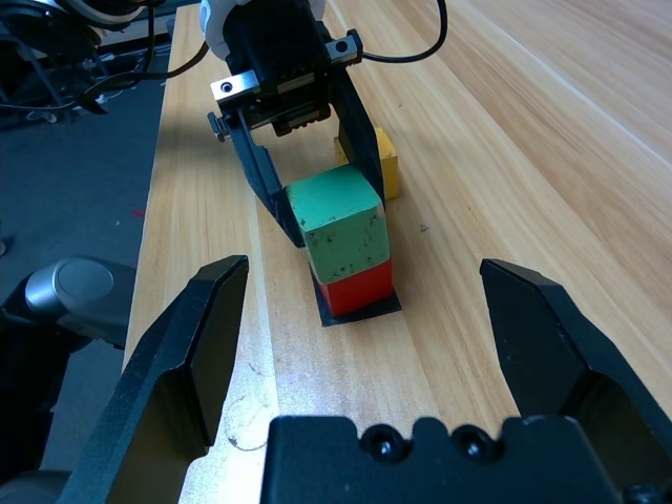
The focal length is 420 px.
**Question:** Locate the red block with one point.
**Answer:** x=357, y=289

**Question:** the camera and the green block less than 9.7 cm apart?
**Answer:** No.

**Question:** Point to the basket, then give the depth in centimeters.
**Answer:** Not in view.

